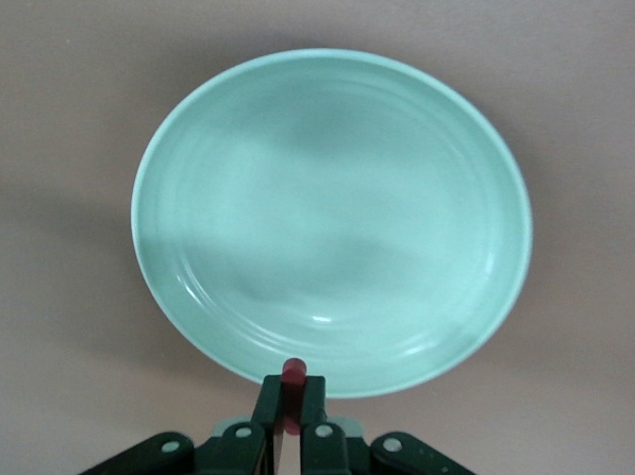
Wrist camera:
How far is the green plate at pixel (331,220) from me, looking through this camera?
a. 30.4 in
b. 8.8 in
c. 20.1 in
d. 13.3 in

b

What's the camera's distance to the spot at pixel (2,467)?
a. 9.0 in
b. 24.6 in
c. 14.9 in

c

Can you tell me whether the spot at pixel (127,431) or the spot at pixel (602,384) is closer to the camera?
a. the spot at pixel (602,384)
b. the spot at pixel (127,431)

a

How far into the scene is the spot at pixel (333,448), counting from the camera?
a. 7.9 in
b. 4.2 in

b

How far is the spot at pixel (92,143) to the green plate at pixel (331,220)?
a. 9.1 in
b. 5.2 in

b

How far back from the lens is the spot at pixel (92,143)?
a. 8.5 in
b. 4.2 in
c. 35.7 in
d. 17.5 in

a

